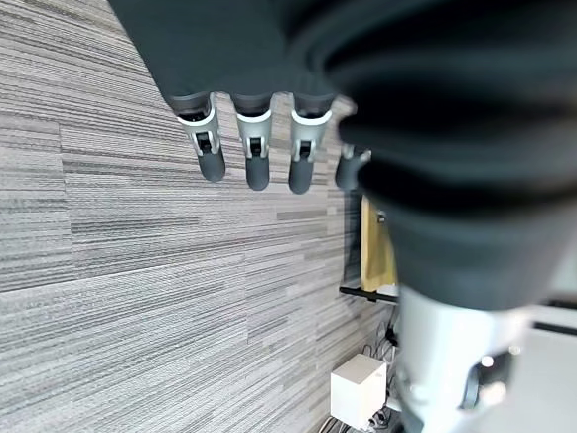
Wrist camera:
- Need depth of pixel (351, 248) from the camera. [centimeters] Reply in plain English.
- About 140.4 centimetres.
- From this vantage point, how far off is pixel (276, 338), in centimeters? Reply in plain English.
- Looks like 102.9 centimetres.
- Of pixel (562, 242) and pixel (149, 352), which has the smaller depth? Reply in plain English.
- It's pixel (562, 242).
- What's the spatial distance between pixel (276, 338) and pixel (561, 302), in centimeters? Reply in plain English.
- I'd say 101.1 centimetres.
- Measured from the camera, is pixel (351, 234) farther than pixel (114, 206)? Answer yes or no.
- yes
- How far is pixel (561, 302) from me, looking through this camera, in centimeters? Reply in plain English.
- I'd estimate 102.8 centimetres.
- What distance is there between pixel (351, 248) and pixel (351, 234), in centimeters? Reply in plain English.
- approx 6.5 centimetres
